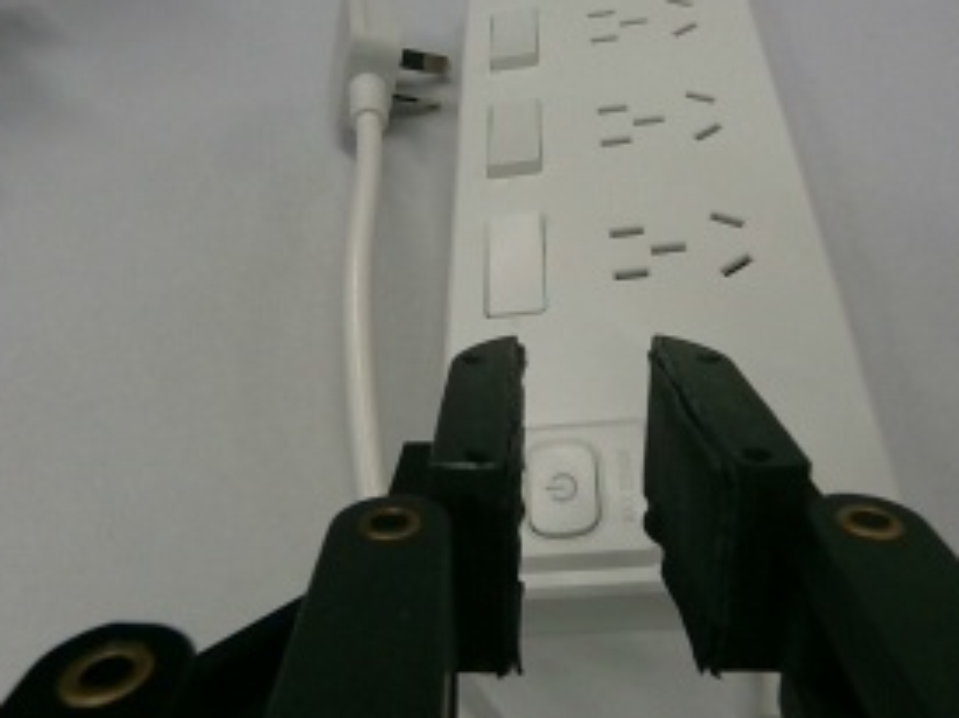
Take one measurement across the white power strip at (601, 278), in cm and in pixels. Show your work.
Physical span ≈ 8.6 cm
Edges: (448, 324), (811, 217)
Apparent span = √((811 − 448)² + (324 − 217)²) = 378 px
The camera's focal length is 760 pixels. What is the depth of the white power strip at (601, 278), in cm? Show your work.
Depth = focal length × physical span ÷ apparent span = 760 × 8.6 ÷ 378 = 17.3 cm
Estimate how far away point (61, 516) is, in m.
0.19
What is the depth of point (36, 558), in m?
0.18
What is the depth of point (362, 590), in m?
0.06
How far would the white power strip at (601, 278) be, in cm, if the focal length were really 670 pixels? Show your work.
Depth = focal length × physical span ÷ apparent span = 670 × 8.6 ÷ 378 = 15.2 cm
